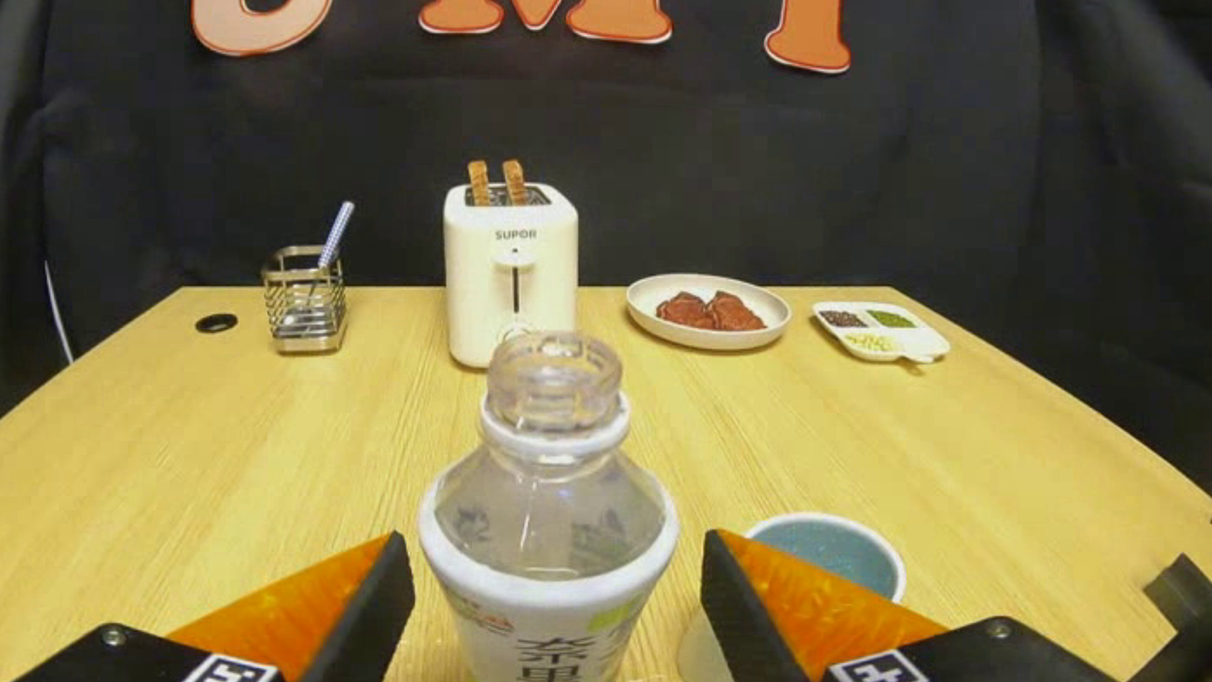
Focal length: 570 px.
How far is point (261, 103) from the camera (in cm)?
65.2
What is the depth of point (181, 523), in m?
0.270
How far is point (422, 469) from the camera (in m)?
0.356
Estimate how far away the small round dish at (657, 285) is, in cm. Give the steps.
Actual size ≈ 18.6 cm
Opposite edges: (627, 301), (787, 324)
Size in the image = √((787 - 627)² + (324 - 301)²) = 162 px
Depth = focal length · actual size / size in the image = 570 · 18.6 / 162 = 65.4 cm
